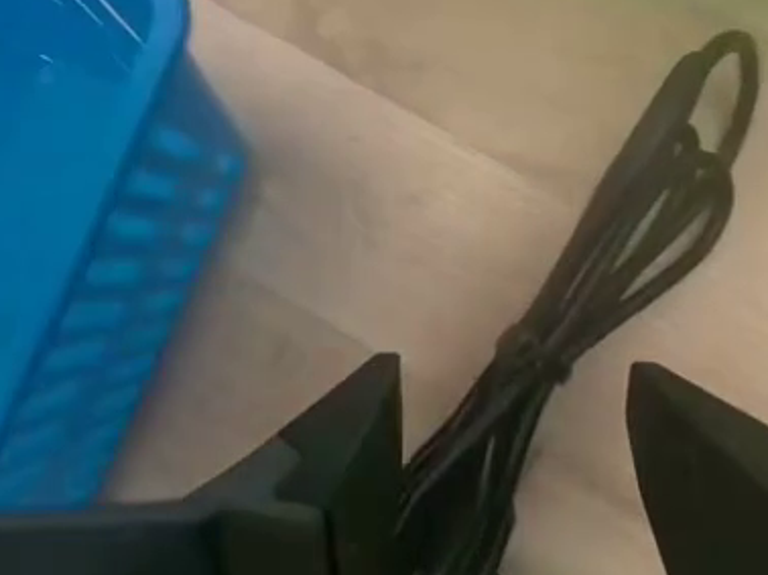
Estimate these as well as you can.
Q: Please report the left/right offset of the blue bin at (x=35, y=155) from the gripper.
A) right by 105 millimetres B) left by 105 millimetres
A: B
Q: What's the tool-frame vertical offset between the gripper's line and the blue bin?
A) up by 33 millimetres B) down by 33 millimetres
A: A
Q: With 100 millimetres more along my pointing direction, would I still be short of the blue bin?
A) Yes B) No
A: B
